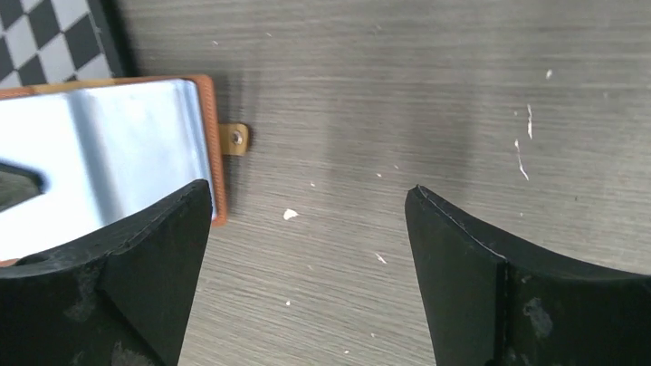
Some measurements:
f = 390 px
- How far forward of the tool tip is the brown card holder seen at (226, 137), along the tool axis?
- 100 millimeters in the pointing direction.
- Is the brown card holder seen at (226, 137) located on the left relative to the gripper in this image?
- yep
